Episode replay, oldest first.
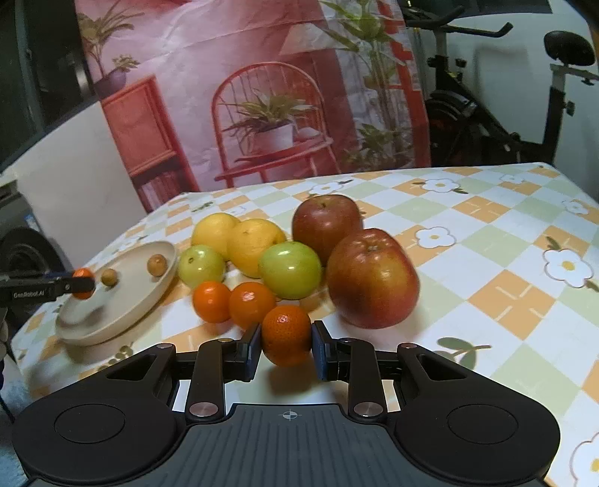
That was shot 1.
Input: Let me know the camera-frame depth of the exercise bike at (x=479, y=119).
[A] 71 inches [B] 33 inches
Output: B
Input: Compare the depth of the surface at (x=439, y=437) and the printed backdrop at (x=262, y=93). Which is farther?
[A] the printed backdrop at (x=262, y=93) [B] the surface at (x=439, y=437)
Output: A
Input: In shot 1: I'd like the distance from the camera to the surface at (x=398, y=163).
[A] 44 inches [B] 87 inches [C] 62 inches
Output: A
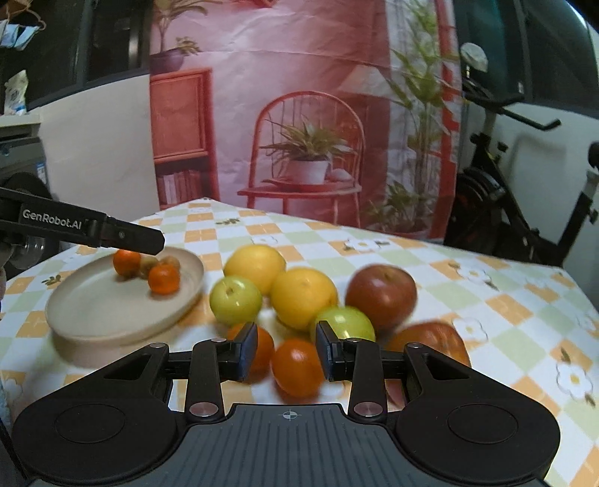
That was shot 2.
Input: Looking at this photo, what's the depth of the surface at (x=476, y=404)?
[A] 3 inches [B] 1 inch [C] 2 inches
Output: C
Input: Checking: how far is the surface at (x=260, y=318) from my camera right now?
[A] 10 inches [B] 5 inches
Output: A
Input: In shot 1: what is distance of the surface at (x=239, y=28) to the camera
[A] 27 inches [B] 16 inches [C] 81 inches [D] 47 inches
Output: A
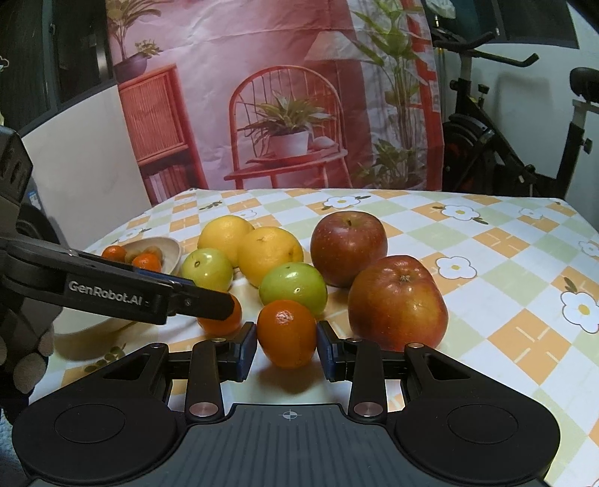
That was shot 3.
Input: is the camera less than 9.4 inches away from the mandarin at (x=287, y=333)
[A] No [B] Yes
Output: B
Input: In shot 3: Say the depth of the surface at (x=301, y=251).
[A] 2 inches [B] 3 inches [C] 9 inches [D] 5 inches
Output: C
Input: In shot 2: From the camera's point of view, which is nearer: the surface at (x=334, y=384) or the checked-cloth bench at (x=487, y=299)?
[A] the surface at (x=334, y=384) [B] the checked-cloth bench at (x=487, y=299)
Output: A
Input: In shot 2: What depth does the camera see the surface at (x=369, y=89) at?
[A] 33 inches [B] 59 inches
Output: A
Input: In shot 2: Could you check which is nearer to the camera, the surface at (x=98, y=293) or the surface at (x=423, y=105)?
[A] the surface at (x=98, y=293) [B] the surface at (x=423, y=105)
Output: A
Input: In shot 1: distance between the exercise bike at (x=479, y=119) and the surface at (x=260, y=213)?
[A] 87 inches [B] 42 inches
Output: B
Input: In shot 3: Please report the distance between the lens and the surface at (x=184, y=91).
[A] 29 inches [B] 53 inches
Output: A
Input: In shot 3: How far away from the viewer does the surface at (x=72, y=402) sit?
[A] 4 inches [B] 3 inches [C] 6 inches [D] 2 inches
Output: D
